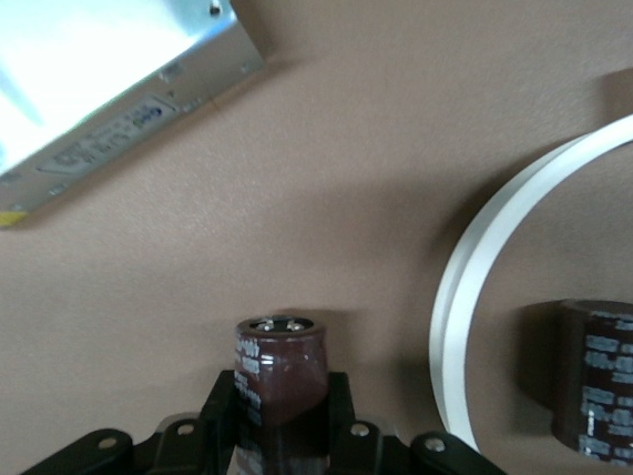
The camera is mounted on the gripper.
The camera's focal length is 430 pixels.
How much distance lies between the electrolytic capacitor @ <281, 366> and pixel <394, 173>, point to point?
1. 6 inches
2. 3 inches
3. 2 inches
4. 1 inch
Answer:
2
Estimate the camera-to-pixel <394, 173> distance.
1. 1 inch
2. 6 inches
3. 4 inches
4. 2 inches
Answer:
2
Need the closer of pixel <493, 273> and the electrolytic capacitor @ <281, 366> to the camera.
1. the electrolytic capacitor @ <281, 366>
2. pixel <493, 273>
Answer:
1
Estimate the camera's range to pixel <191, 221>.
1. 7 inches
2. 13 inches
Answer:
1
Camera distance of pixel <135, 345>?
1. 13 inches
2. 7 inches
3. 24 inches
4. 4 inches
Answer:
2
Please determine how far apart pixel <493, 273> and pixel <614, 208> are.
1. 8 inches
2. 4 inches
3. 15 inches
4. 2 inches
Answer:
4
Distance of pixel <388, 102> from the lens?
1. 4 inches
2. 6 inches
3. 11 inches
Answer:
2
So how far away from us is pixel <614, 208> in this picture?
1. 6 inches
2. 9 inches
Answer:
1
